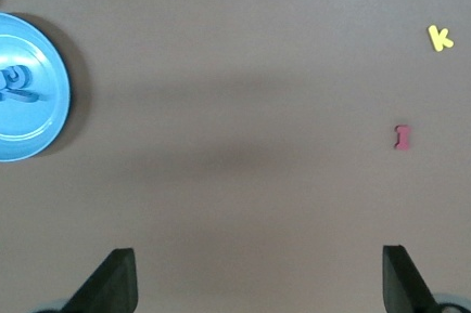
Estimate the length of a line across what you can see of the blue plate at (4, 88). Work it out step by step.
Actual size ≈ 19.5 cm
Edges: (4, 14), (4, 160)
Apparent size = 160 - 14 = 146 px
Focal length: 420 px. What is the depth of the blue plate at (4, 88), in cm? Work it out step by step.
Distance = focal length · actual size / apparent size = 420 · 19.5 / 146 = 56.1 cm
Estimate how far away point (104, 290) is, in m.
0.123
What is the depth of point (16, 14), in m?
0.552
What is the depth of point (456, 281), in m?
0.576
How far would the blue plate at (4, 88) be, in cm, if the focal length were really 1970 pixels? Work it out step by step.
Distance = focal length · actual size / apparent size = 1970 · 19.5 / 146 = 263.1 cm
